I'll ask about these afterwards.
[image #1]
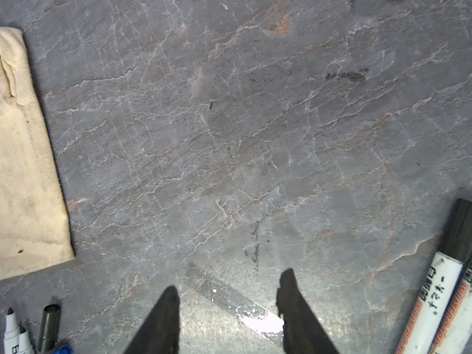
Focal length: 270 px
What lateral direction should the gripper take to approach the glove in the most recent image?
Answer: left
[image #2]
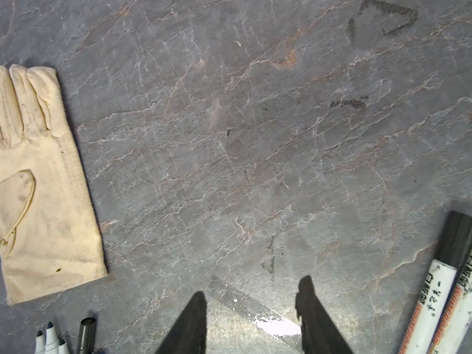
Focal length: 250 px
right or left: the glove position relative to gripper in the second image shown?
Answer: left
